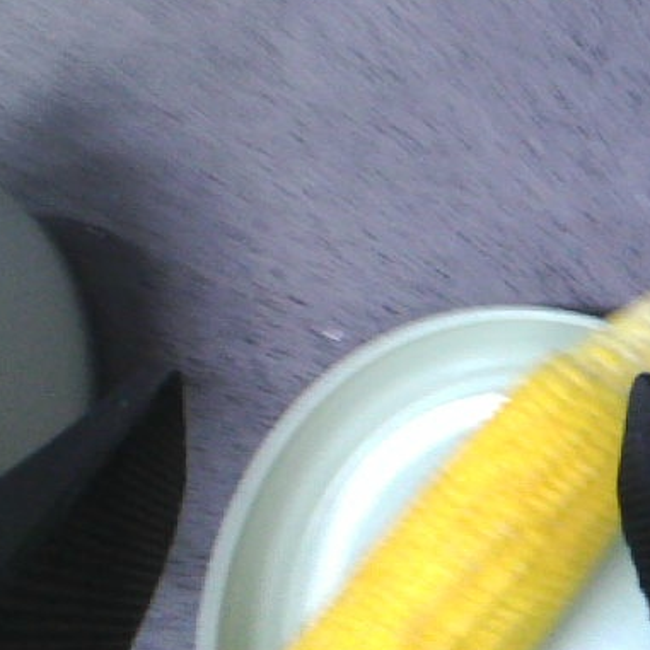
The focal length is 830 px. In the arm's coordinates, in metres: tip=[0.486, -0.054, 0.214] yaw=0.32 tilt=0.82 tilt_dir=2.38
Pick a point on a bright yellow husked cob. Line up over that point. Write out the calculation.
Bright yellow husked cob: at (480, 568)
Spot straight below the gripper: (578, 465)
Error right in the picture ≈ -0.024 m
Error up in the picture ≈ -0.024 m
Picture right, in the arm's axes = (cos(yaw), sin(yaw)) = (cos(0.32), sin(0.32)) = (0.949, 0.315)
Picture up, in the arm's axes = (-sin(yaw), cos(yaw)) = (-0.315, 0.949)
Move = error right × picture right + error up × picture up = -0.024 × (0.949, 0.315) + (-0.024) × (-0.315, 0.949) = (-0.015, -0.030) m
Target = tip + move = (0.486, -0.054) + (-0.015, -0.030) = (0.471, -0.084) m
Distance to move = √((-0.015)² + (-0.030)²) = 0.034 m
Lined up already (within 0.02 m)? 0.034 ≥ 0.02, so no
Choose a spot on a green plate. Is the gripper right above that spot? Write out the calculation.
Green plate: at (365, 435)
Spot straight below the gripper: (578, 465)
Error right in the picture ≈ -0.078 m
Error up in the picture ≈ 0.011 m
Picture right, in the arm's axes = (cos(yaw), sin(yaw)) = (cos(0.32), sin(0.32)) = (0.949, 0.315)
Picture up, in the arm's axes = (-sin(yaw), cos(yaw)) = (-0.315, 0.949)
Move = error right × picture right + error up × picture up = -0.078 × (0.949, 0.315) + 0.011 × (-0.315, 0.949) = (-0.077, -0.014) m
Target = tip + move = (0.486, -0.054) + (-0.077, -0.014) = (0.409, -0.068) m
Distance to move = √((-0.077)² + (-0.014)²) = 0.078 m
Lined up (within 0.02 m)? 0.078 ≥ 0.02, so no
